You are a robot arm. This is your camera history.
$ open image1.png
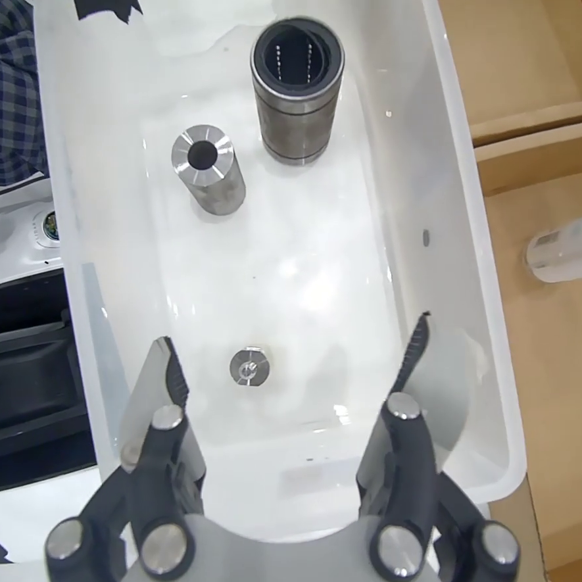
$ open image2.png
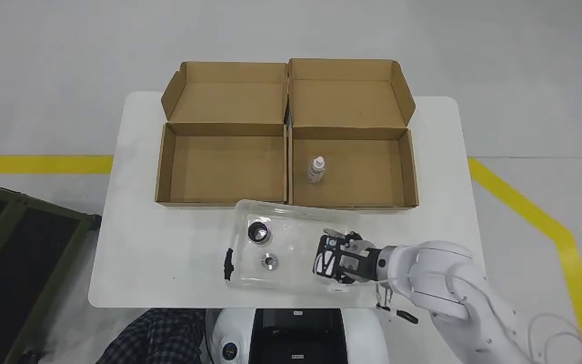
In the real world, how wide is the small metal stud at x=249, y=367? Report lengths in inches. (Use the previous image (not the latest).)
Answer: about 1.0 in
